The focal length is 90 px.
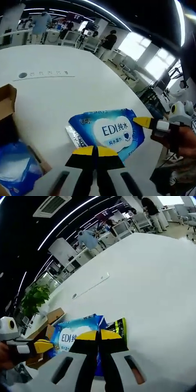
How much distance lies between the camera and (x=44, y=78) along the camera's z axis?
301mm

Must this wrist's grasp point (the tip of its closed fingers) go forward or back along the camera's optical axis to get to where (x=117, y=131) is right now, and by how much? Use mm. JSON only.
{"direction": "forward", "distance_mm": 38}

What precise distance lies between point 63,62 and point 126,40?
478.0 centimetres

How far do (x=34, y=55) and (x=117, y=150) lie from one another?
2.103ft

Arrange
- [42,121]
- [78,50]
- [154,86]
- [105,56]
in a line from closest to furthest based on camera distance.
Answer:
1. [42,121]
2. [154,86]
3. [78,50]
4. [105,56]

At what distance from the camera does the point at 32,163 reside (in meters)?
0.076

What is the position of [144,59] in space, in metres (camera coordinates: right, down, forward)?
(2.235, -1.902, 3.454)

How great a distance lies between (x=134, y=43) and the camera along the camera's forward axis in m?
3.551

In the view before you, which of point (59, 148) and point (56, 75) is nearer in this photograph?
point (59, 148)

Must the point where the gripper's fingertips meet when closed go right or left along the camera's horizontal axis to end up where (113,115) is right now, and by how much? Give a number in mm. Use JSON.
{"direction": "right", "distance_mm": 39}

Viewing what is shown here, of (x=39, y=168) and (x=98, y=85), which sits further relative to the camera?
(x=98, y=85)

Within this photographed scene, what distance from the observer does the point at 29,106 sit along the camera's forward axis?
0.191 meters

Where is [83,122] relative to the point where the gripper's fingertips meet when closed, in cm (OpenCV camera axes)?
(-1.7, -2.5, 0.7)

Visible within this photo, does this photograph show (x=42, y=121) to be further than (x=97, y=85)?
No

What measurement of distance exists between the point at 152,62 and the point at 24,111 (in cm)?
447.9

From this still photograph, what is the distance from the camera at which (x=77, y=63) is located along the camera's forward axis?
53.1cm

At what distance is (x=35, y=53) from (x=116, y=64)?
13.504ft

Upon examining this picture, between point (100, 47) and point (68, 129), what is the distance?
10.776ft

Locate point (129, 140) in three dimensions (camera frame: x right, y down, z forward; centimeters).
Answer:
(6.9, 8.9, 16.0)

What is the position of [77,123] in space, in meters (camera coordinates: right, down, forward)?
(-0.031, 0.038, 0.121)

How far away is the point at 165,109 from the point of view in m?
0.545

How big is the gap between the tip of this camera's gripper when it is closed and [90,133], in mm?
11

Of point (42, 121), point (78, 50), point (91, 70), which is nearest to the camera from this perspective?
point (42, 121)

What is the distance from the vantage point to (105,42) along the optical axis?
99.83 inches

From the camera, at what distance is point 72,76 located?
399 mm

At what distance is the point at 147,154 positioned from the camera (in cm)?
26.1

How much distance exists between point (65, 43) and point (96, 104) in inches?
94.23
